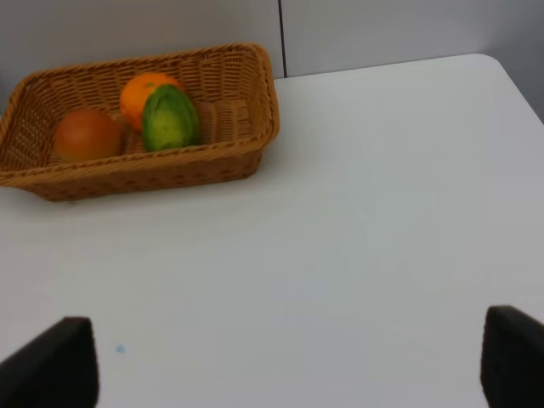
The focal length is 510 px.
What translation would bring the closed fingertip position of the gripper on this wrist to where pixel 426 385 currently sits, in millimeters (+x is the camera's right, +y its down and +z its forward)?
(110, 101, 261)

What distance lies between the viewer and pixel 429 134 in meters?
0.578

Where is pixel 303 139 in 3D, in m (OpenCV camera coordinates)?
(0.038, -0.078, 0.595)

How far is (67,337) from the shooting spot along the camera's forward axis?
0.341 feet

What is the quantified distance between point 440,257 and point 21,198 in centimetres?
44.5

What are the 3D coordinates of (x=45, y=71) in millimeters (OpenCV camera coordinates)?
(-268, -160, 615)

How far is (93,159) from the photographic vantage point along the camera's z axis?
0.554 meters

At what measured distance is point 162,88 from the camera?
53.8 centimetres

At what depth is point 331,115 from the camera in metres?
0.622

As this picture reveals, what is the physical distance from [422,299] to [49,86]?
0.492 meters

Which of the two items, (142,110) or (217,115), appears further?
(217,115)

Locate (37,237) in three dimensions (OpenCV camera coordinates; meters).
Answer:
(-0.239, 0.031, 0.528)

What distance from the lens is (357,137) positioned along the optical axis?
587 millimetres

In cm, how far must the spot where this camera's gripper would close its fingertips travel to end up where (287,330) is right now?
31.3

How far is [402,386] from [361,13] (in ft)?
1.440

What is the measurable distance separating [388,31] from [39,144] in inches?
17.34

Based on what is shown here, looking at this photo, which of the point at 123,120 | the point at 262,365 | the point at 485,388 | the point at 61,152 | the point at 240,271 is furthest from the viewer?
the point at 123,120

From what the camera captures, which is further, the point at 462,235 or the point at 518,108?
the point at 518,108

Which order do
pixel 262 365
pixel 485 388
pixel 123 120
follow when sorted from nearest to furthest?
1. pixel 485 388
2. pixel 262 365
3. pixel 123 120

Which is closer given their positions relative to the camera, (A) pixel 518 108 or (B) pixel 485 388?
(B) pixel 485 388

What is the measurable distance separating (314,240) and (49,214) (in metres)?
0.285

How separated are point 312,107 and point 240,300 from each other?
0.289 metres

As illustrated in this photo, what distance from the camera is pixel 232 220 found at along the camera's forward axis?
51.7cm

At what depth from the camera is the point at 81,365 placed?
0.110 meters

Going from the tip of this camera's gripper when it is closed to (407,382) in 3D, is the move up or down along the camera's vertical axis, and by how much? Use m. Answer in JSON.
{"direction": "down", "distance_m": 0.100}

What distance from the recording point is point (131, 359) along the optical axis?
0.420m

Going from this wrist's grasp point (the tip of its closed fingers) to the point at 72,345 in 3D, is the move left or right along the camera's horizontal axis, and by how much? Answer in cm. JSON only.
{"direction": "left", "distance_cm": 4.5}
